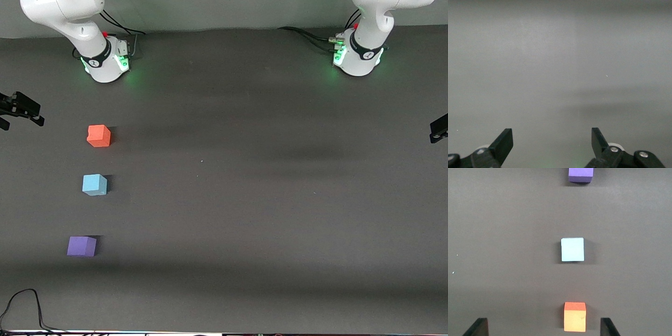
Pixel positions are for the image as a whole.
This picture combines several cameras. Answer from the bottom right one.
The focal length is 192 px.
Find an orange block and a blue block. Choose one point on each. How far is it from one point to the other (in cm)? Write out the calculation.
Orange block: pixel (574, 316), depth ~ 52.7 cm
Blue block: pixel (572, 248), depth ~ 52.2 cm
Gap in the image plane ~ 18.7 cm
Depth gap = 52.7 - 52.2 = 0.5 cm
Total distance = sqrt(gap in the image plane**2 + depth gap**2) = sqrt(18.7**2 + 0.5**2) = 18.7 cm
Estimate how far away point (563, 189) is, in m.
0.544
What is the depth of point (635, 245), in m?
0.541
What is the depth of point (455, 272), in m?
0.615
